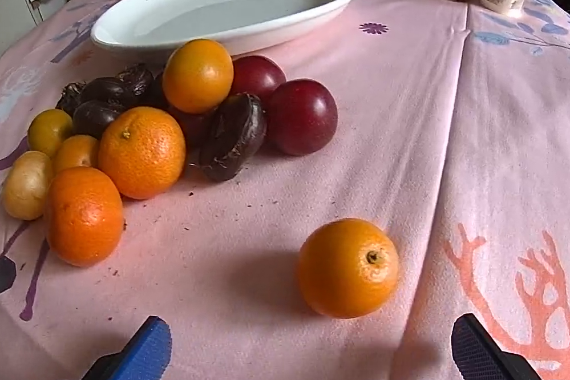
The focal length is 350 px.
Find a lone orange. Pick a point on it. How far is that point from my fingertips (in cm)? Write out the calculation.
Where the fingertips would meet: at (315, 317), depth ≈ 12.9 cm
Lone orange: at (348, 268), depth ≈ 11.0 cm
Ahead = object depth - fingertip depth = 11.0 - 12.9 = -1.9 cm
Right of the fingertips ≈ 1.0 cm
Down from the fingertips ≈ -2.1 cm
Straight-line distance = √(ahead² + right² + down²) = √((-1.9)² + 1.0² + (-2.1)²) = 3.0 cm
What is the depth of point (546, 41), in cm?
26.5
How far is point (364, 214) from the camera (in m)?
0.16
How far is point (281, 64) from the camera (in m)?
0.24
